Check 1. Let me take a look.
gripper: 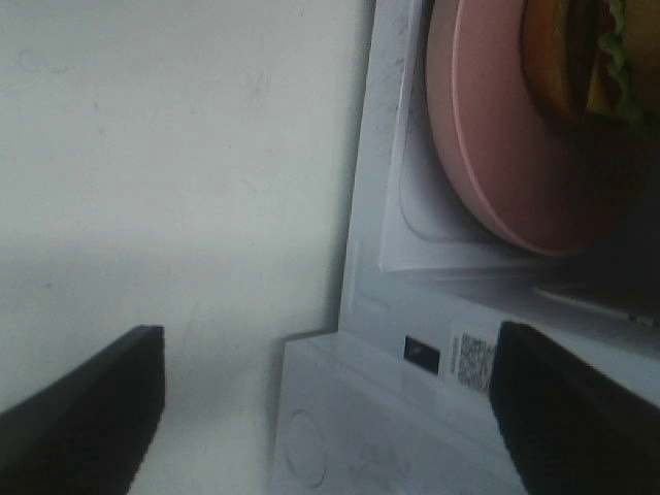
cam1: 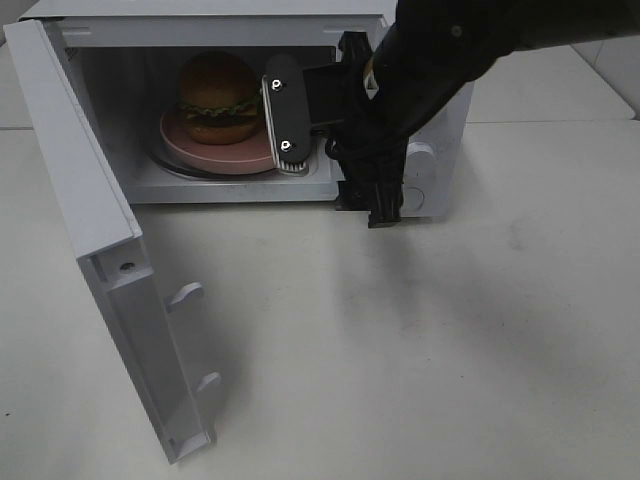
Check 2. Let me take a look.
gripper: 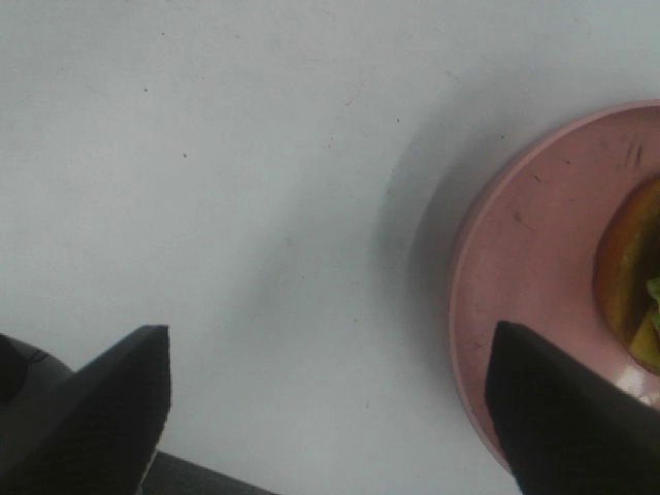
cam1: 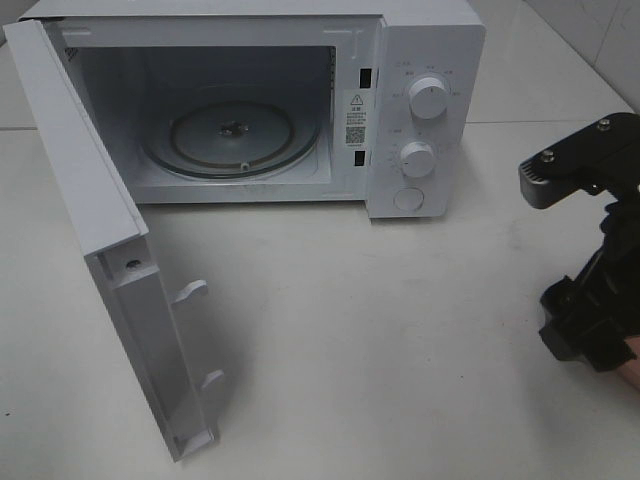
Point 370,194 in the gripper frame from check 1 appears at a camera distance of 10.6 inches.
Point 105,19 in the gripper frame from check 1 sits 8.7 inches from the camera.
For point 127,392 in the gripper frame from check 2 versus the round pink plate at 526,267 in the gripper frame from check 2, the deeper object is the round pink plate at 526,267 in the gripper frame from check 2.
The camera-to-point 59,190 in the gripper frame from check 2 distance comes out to 9.1 inches.
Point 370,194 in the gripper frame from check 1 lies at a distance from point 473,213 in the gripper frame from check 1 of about 2.1 inches.
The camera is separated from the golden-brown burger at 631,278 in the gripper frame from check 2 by 9.4 inches.
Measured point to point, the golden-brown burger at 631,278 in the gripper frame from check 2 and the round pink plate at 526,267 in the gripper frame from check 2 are 1.9 inches apart.
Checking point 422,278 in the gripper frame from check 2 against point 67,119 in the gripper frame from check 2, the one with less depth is point 67,119 in the gripper frame from check 2.
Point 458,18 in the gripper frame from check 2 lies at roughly 10.3 inches from the camera.
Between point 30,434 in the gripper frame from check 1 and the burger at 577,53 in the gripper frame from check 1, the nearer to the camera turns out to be point 30,434 in the gripper frame from check 1.
